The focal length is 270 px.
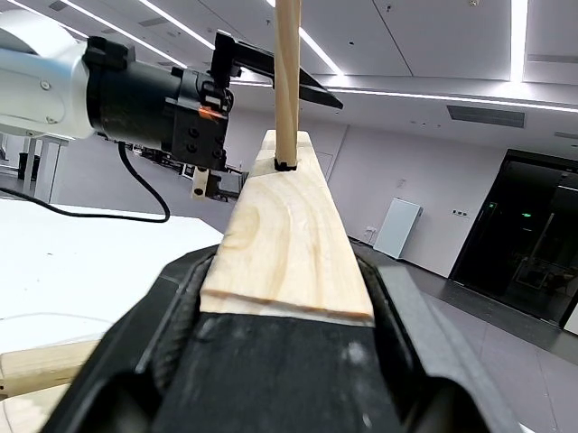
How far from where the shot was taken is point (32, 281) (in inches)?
13.45

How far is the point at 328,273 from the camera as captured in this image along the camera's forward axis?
0.228 ft

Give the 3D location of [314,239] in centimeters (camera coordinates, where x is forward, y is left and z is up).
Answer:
(7.9, -0.8, -0.2)

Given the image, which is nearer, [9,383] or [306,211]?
[306,211]

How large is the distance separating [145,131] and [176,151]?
22mm

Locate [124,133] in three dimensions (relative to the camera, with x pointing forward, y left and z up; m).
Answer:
(0.172, 0.103, 0.062)

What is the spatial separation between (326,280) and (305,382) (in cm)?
2.4

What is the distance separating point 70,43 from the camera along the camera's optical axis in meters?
0.152

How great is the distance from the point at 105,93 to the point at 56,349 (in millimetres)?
210

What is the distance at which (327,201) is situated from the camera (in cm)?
9.4

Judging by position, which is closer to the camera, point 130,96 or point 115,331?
point 115,331

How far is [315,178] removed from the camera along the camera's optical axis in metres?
0.105

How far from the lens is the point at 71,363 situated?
0.221 meters

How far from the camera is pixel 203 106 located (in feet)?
0.549

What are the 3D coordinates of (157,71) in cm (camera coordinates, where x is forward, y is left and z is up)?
(16.8, 8.0, 9.9)

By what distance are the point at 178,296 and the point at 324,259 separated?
0.037 m

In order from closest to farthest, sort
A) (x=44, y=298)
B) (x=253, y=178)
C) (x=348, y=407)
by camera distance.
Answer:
1. (x=348, y=407)
2. (x=253, y=178)
3. (x=44, y=298)

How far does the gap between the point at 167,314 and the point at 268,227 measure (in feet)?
0.116

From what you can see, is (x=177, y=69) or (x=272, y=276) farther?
(x=177, y=69)

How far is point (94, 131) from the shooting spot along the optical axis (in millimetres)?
172

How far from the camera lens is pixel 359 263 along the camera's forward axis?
7.5 centimetres

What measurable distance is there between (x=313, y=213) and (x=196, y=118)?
0.118 metres

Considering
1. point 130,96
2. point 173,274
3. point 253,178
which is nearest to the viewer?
point 173,274
